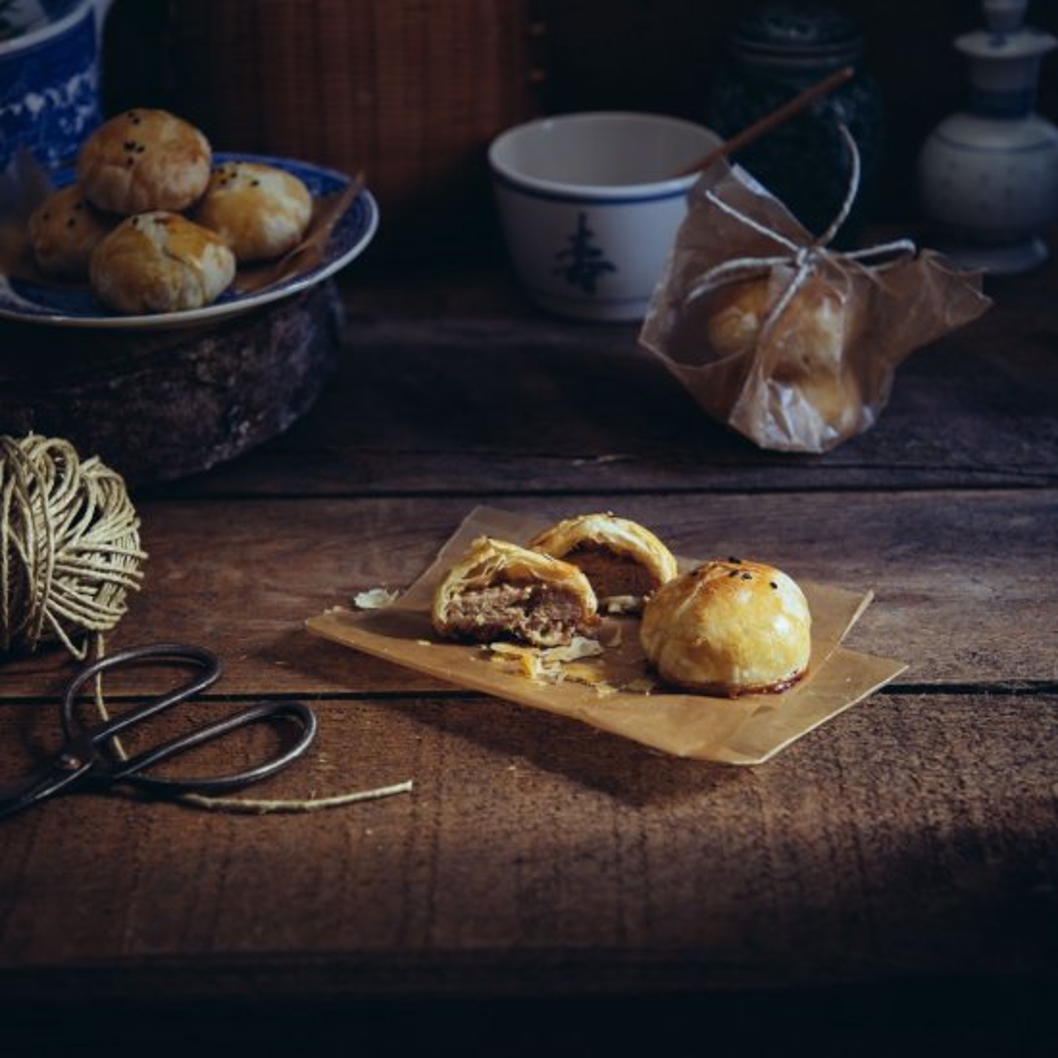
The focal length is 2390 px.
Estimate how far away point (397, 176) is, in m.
1.158
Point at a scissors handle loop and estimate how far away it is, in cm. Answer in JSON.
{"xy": [208, 735], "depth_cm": 81.2}
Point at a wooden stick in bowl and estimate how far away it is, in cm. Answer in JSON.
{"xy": [770, 120], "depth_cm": 103.4}
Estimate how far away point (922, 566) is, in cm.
91.6
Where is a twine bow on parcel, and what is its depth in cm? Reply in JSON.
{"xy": [797, 251], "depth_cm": 99.6}
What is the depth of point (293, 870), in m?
0.769
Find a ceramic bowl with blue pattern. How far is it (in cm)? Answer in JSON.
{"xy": [595, 206], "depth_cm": 107.8}
